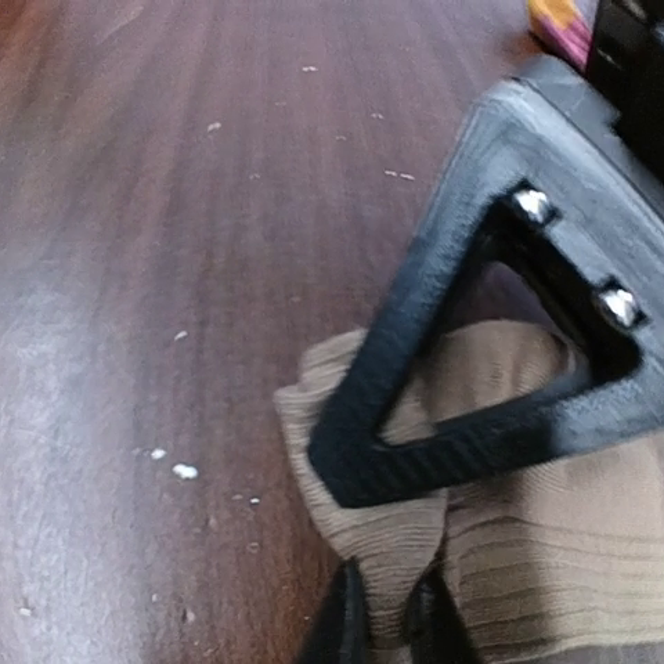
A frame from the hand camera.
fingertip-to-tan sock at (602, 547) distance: 70 mm
